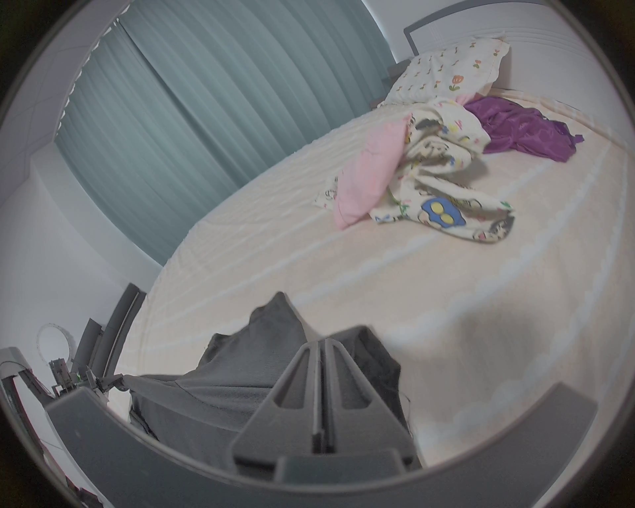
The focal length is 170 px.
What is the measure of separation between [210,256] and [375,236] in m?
0.461

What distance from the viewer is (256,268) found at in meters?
0.283

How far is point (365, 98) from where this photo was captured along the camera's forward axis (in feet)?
3.330

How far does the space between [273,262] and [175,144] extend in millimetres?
1644

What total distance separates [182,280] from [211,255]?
0.157 m

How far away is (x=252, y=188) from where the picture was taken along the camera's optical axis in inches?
31.63

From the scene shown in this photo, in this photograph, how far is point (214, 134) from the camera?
3.449ft

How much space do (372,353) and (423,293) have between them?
0.066 m

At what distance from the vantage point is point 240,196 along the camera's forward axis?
2.704 feet

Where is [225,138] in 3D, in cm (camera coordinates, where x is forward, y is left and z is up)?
(108.6, 72.5, 91.1)

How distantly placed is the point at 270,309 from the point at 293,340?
56 millimetres

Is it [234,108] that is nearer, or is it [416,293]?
[416,293]

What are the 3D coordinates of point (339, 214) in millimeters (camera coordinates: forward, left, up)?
(232, -30, 55)

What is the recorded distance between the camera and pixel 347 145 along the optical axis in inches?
20.03

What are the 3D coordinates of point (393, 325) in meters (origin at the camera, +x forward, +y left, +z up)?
(0.126, -0.062, -0.057)

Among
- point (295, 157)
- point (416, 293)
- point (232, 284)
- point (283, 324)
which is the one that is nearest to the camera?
point (416, 293)

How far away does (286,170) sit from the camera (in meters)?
0.676

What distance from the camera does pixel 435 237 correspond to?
154 millimetres

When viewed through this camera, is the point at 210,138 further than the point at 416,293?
Yes

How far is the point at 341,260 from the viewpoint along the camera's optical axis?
0.655 ft

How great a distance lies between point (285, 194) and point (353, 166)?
262mm

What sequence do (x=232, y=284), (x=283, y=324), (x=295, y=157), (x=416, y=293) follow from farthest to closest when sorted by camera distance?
(x=295, y=157)
(x=232, y=284)
(x=283, y=324)
(x=416, y=293)

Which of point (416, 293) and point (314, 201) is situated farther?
point (314, 201)
